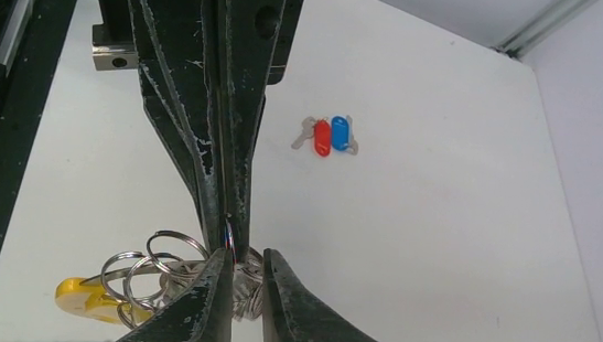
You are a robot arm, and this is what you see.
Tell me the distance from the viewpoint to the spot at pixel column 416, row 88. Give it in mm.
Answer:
675 millimeters, roughly.
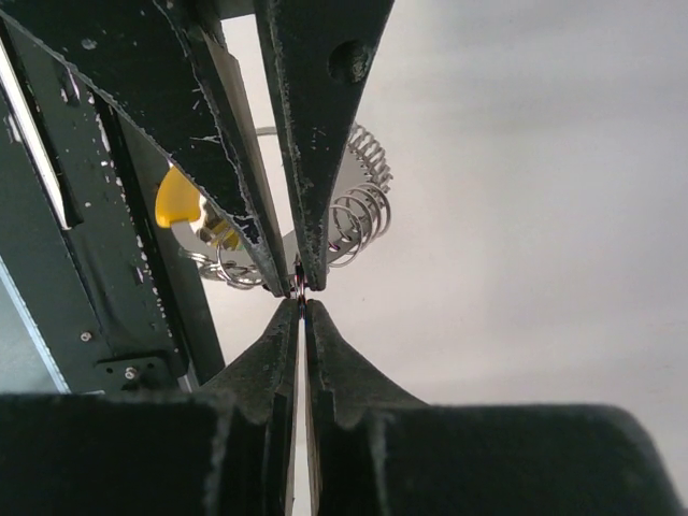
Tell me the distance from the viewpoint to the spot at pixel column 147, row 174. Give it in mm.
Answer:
358 millimeters, roughly.
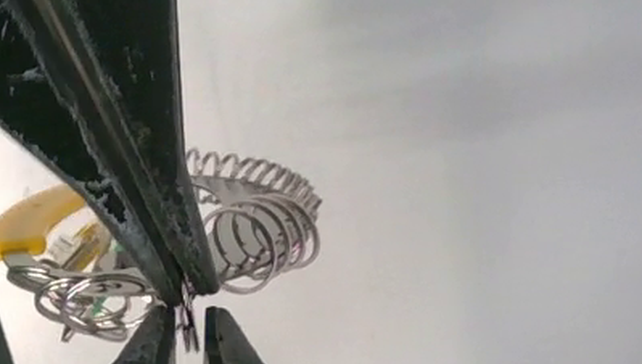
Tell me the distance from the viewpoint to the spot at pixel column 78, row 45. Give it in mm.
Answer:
98 millimeters, roughly.
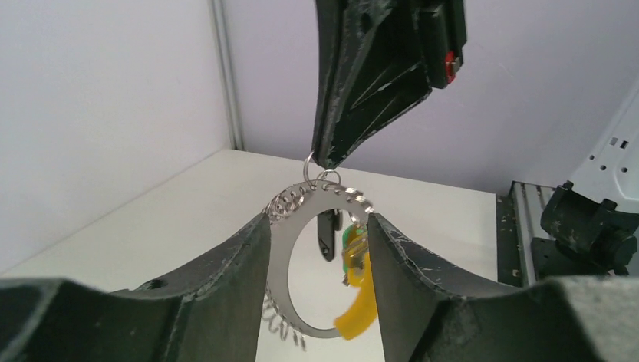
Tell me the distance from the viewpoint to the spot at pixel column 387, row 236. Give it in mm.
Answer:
112 millimeters, roughly.
